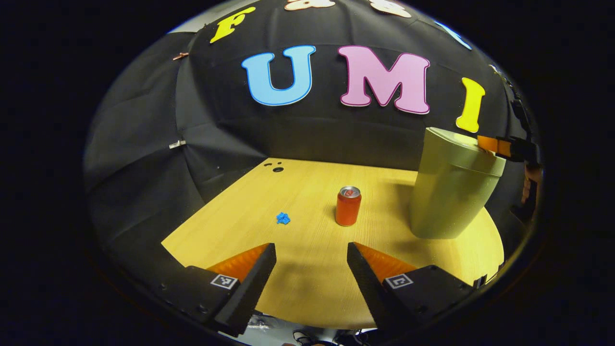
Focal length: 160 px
How far is the red pop can at (347,206) from me, looking through this camera?
13.9 inches
depth check: the wooden desktop at (307,269) beyond point (202,124)?
No
Say how far the small blue crumpled paper at (283,218) is from the wooden desktop at (307,269).
7.5 inches
From the camera's point of view, is point (250,80) or the small blue crumpled paper at (283,218) farther away?
Point (250,80)
I need to know: is point (210,186) nearer the camera than point (387,77) is?
No
